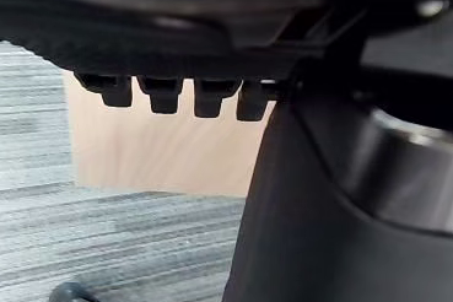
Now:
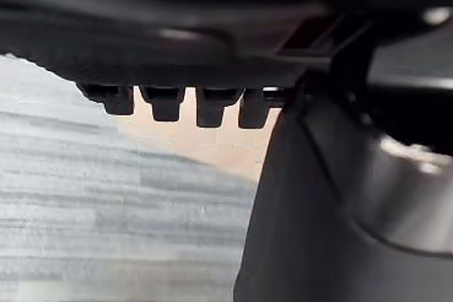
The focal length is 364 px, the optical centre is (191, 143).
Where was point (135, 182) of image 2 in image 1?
[108, 232]
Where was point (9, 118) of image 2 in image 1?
out of view
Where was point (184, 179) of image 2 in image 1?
[160, 214]
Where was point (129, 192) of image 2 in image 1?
[104, 244]
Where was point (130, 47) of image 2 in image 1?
on the gripper
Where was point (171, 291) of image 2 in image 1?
out of view
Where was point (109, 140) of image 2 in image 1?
[71, 196]
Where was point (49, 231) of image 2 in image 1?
out of view
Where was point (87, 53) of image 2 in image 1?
on the gripper
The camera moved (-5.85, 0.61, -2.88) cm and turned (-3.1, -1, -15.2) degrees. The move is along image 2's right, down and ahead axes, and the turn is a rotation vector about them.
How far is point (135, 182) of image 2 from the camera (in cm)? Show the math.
Match in image 1: (108, 232)
Lens distortion: small
Corrected for the turn = (108, 232) rotated by (3.1, 1, 15.2) degrees = (98, 188)
Shift in x = 98 - 135 = -37 px
Pixels from centre = 98 - 191 = -93 px
Depth = (focal length * move right - pixels from centre * move ahead) / shift = (364 * (-5.85) - (-93) * (-2.88)) / (-37) = (-2129.4 - 267.84) / (-37) = -2397.24 / (-37) = 64.8 cm
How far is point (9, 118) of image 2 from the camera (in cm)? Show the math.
Match in image 1: out of view, so can't triangulate
Depth by eye: about 61.0 cm
